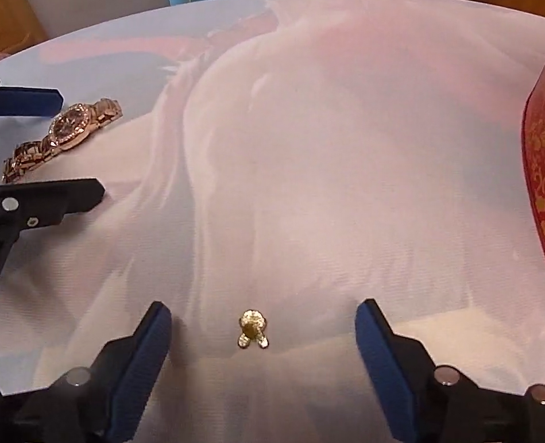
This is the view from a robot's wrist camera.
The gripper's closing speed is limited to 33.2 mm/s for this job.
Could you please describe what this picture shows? A small shiny gold piece, rather like an earring, lies on a pale cloth between dark gripper fingers, with a rose-gold watch at the left and part of a red patterned object at the right edge.
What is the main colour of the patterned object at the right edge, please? Red
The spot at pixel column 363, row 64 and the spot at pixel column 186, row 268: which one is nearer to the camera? the spot at pixel column 186, row 268
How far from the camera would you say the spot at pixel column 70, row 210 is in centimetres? 14.1cm
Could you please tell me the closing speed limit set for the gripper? 33.2 mm/s
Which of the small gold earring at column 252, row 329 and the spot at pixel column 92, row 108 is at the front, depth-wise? the small gold earring at column 252, row 329
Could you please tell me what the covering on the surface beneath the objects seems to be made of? It seems to be made of thin, smooth fabric.
